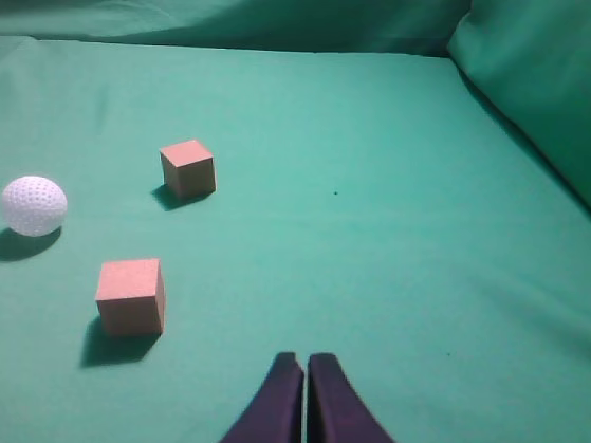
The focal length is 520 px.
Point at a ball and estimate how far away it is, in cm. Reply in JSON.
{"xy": [33, 201], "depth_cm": 32.3}
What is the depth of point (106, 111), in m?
0.477
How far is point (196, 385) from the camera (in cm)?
25.8
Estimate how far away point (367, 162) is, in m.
0.434
